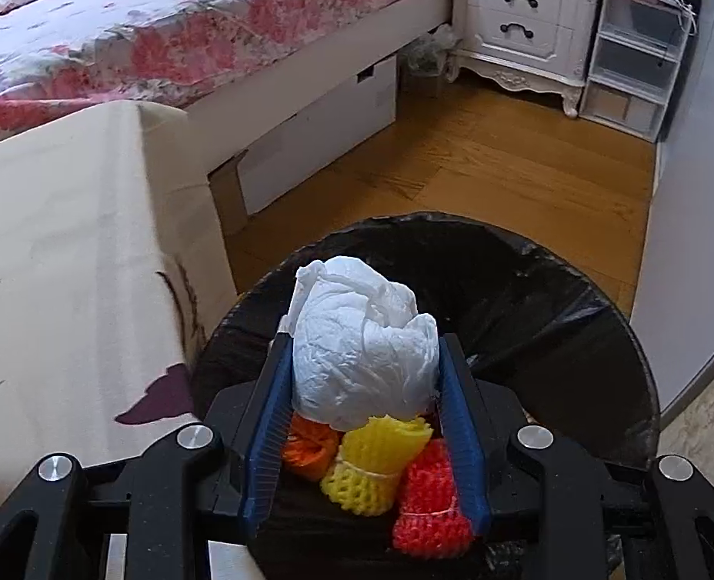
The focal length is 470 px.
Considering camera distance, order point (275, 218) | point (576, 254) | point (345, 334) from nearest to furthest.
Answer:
point (345, 334)
point (576, 254)
point (275, 218)

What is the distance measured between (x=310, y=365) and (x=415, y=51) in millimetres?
1574

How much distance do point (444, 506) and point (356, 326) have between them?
0.191 metres

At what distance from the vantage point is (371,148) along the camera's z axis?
139.8cm

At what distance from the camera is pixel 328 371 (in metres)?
0.106

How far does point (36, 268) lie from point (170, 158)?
0.223m

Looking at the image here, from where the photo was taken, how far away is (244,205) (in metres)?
1.148

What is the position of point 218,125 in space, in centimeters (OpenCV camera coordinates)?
(-28.0, -32.3, 87.9)

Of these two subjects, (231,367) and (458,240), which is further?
(458,240)

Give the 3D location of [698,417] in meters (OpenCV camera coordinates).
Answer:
(0.327, 0.136, 0.362)

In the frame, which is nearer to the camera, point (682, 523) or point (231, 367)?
point (682, 523)

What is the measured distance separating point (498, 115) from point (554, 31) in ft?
1.217

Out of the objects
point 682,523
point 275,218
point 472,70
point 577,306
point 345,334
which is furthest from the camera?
point 472,70

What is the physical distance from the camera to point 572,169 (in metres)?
1.327

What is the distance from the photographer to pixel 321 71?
1.089m

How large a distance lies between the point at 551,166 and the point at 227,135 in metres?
0.964

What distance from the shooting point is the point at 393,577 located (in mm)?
248

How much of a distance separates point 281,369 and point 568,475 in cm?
6.5

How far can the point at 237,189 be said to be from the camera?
109.2 centimetres

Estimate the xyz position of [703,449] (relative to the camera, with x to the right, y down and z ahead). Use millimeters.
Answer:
(301, 153, 321)

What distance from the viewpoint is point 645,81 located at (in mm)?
1313

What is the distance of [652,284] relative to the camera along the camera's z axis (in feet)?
2.791
